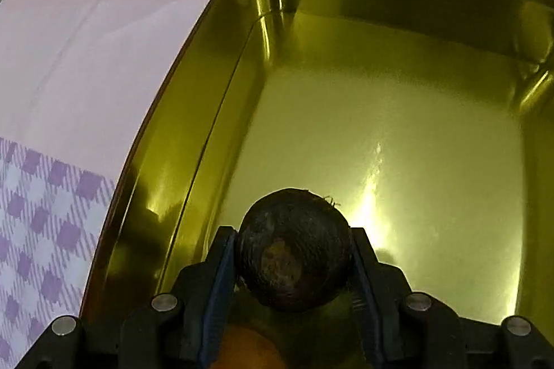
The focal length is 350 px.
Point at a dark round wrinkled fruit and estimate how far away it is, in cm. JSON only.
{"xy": [295, 244], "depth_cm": 10.1}
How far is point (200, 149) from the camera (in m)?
0.140
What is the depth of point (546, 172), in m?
0.132
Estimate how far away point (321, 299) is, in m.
0.103
